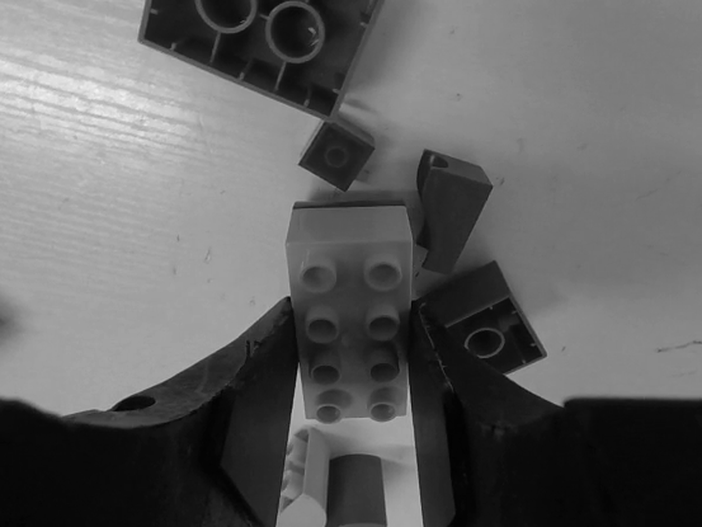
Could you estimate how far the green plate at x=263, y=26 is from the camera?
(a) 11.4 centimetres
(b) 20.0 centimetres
(a)
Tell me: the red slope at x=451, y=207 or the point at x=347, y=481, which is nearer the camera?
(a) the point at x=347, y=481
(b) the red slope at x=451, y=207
(b)
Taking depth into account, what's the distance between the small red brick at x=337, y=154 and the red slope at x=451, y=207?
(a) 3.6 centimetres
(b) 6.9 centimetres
(a)
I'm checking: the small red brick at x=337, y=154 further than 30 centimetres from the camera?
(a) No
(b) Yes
(a)
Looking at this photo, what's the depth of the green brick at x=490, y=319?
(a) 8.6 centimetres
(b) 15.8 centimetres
(b)
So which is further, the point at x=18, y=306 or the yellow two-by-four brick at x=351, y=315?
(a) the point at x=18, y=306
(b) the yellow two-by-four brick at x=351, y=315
(a)
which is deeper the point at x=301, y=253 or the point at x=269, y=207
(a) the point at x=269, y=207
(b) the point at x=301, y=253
(a)
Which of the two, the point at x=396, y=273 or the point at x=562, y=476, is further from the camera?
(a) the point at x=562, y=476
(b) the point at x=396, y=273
(b)
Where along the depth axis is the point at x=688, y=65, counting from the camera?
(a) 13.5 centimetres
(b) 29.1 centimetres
(a)
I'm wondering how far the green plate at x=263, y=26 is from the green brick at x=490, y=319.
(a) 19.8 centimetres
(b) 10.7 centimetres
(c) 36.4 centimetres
(b)
